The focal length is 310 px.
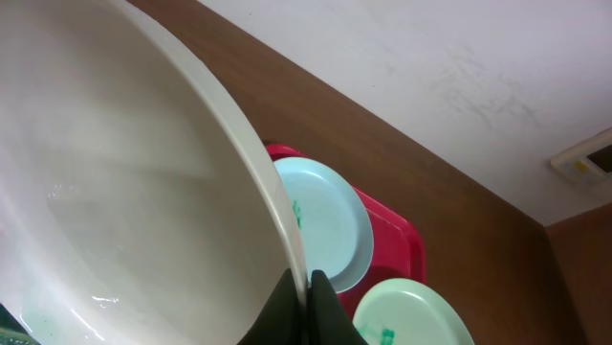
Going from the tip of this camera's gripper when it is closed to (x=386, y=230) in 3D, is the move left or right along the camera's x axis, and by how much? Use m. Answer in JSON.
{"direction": "right", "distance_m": 0.133}

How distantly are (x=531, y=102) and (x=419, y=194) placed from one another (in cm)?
27.3

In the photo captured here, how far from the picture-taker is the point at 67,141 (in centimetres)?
11.8

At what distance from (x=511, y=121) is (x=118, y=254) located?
28.03 inches

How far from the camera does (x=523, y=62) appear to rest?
0.535 metres

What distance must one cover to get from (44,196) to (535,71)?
2.265ft

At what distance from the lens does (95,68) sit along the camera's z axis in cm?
9.6

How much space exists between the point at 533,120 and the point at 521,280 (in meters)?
0.326

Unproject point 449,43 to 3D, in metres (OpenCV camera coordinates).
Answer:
(0.254, -0.221, 0.533)

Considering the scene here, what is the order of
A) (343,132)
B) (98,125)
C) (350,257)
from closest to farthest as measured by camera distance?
1. (98,125)
2. (350,257)
3. (343,132)

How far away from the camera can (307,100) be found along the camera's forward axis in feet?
1.875

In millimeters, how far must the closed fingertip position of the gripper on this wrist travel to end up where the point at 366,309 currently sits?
325

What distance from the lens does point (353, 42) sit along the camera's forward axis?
56.0 cm

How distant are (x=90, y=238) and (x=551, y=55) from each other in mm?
678

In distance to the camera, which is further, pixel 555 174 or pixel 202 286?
pixel 555 174

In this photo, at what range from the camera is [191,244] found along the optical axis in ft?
0.384

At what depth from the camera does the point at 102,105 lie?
105 millimetres

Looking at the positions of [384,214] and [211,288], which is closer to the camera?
[211,288]

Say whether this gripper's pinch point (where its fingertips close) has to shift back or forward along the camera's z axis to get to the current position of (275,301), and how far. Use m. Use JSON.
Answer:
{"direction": "back", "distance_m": 0.024}

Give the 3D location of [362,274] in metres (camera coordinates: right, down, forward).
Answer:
(0.076, 0.131, 0.395)

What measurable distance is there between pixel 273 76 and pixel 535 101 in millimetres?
494

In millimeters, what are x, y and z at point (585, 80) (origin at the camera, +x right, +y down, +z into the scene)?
(495, -158, 539)

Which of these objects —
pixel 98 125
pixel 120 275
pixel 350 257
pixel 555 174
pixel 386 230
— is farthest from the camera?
pixel 555 174

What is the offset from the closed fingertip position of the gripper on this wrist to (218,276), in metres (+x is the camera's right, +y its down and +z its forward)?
(-0.032, 0.004, 0.021)

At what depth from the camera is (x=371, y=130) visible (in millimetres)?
630

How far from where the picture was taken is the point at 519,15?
48.4 centimetres
